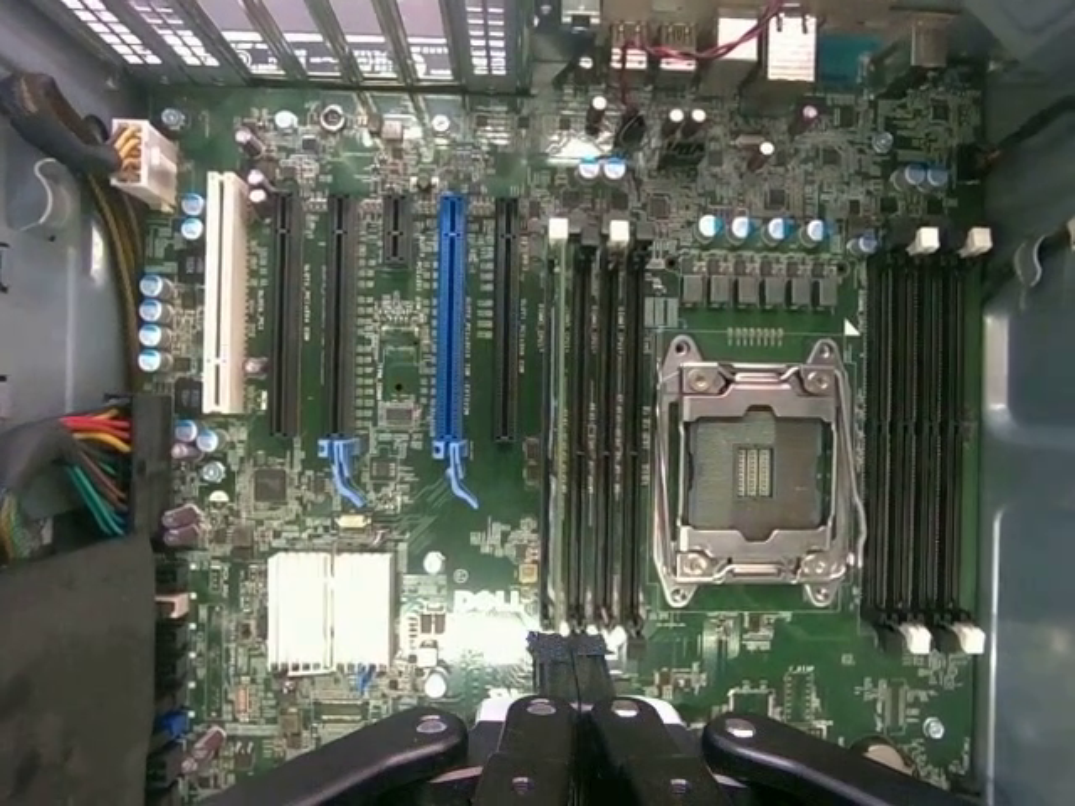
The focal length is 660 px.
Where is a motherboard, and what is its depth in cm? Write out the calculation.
Position in the image: (558, 360)
Opposite edges: (175, 441), (973, 425)
Size in the image = √((973 - 175)² + (441 - 425)²) = 798 px
Physical size ≈ 30.8 cm
Depth = focal length × physical size / size in the image = 660 × 30.8 / 798 = 25.5 cm
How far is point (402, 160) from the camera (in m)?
0.254
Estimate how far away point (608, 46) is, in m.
0.244
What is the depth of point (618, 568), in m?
0.254
